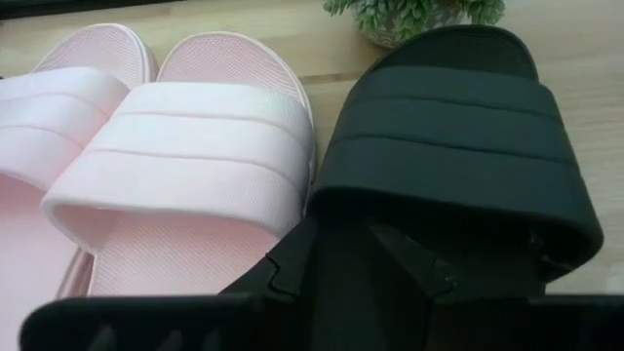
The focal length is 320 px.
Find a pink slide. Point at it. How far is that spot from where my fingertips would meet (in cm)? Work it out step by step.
Where the fingertips would meet: at (343, 233), depth: about 11.0 cm
Pink slide: at (176, 199), depth: about 11.0 cm
Forward = object depth - fingertip depth = 11.0 - 11.0 = 0.0 cm
Right of the fingertips: about -5.8 cm
Down from the fingertips: about -1.2 cm
Total distance = sqrt(forward^2 + right^2 + down^2) = sqrt(0.0^2 + (-5.8)^2 + (-1.2)^2) = 5.9 cm
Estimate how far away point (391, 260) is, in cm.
7.8
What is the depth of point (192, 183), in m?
0.11
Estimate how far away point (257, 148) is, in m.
0.12
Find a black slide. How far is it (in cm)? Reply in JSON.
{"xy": [449, 222], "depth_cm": 11.2}
